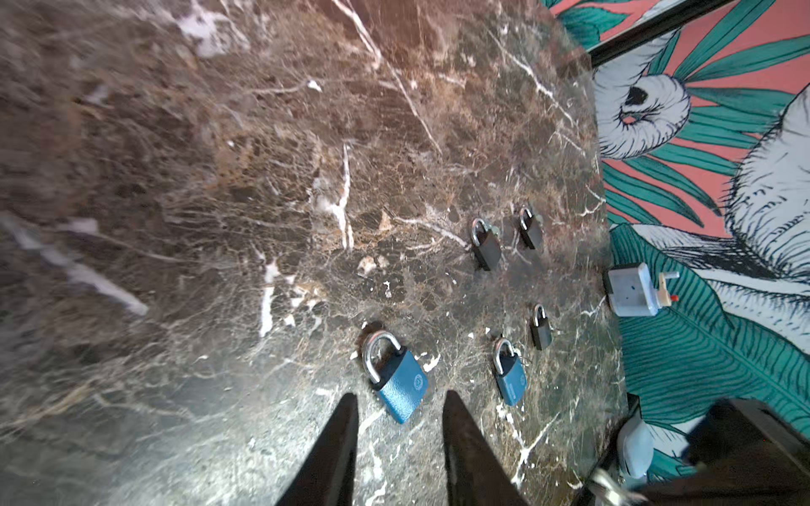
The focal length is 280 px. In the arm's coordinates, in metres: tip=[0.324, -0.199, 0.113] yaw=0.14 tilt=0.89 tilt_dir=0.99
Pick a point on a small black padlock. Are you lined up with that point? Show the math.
Small black padlock: at (485, 243)
Where the gripper would land if lowered straight down: (288, 357)
Offset right in the image ≈ 0.189 m
Offset up in the image ≈ 0.081 m
Image right, in the arm's axes = (cos(yaw), sin(yaw)) = (cos(0.14), sin(0.14)) = (0.990, 0.140)
Image up, in the arm's axes = (-sin(yaw), cos(yaw)) = (-0.140, 0.990)
Move = offset right × image right + offset up × image up = 0.189 × (0.990, 0.140) + 0.081 × (-0.140, 0.990) = (0.176, 0.107) m
Target = tip + move = (0.324, -0.199) + (0.176, 0.107) = (0.500, -0.092) m
Length of the move = √(0.176² + 0.107²) = 0.206 m
Lined up (within 0.02 m)? 0.206 ≥ 0.02, so no
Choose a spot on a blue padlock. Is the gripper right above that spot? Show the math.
Blue padlock: at (400, 382)
Where the gripper would land if lowered straight down: (288, 357)
Offset right in the image ≈ 0.076 m
Offset up in the image ≈ -0.024 m
Image right, in the arm's axes = (cos(yaw), sin(yaw)) = (cos(0.14), sin(0.14)) = (0.990, 0.140)
Image up, in the arm's axes = (-sin(yaw), cos(yaw)) = (-0.140, 0.990)
Move = offset right × image right + offset up × image up = 0.076 × (0.990, 0.140) + (-0.024) × (-0.140, 0.990) = (0.079, -0.013) m
Target = tip + move = (0.324, -0.199) + (0.079, -0.013) = (0.403, -0.212) m
Length of the move = √(0.079² + (-0.013)²) = 0.080 m
Lined up (within 0.02 m)? 0.080 ≥ 0.02, so no
